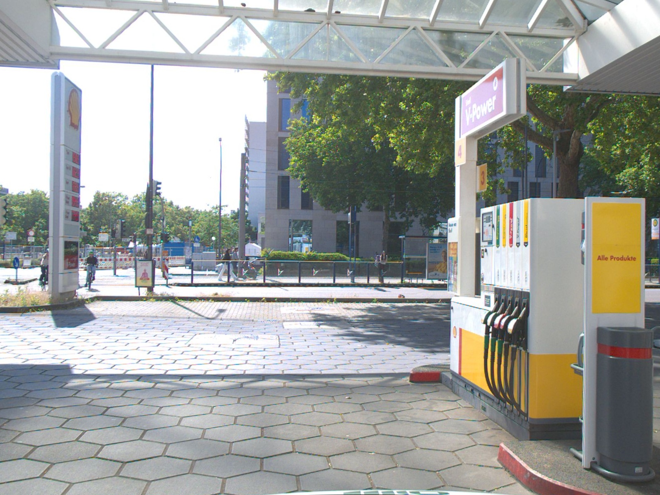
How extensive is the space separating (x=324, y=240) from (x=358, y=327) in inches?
2219

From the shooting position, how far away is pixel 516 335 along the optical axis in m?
5.45

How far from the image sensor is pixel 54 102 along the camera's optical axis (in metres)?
18.7

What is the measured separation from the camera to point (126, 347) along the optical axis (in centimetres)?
1072

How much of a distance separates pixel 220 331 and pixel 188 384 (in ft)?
18.7

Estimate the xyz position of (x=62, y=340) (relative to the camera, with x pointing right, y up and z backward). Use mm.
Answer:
(-4538, -1507, -11530)

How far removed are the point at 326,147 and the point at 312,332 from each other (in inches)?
1619

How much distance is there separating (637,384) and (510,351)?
318 centimetres

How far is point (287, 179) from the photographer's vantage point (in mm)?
70915

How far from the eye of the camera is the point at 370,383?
8.05m

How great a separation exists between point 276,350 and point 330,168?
157ft

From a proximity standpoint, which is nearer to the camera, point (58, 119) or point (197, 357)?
point (197, 357)

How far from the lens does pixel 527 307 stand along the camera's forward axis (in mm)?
5403

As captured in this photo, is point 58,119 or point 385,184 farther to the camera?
point 385,184

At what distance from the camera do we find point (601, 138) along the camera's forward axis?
32496 millimetres

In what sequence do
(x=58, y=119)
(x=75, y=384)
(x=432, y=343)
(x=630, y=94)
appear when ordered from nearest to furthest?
(x=75, y=384) → (x=432, y=343) → (x=630, y=94) → (x=58, y=119)

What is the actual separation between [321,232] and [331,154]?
17.7 metres

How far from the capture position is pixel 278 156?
232 feet

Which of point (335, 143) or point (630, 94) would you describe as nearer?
point (630, 94)

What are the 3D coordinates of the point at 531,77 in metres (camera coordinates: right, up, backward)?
(1.88, 1.51, -6.13)

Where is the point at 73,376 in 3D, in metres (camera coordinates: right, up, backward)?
(-3.11, -1.49, -8.25)

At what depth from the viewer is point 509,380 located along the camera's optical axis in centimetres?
584

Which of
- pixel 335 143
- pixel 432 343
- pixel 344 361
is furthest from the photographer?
pixel 335 143
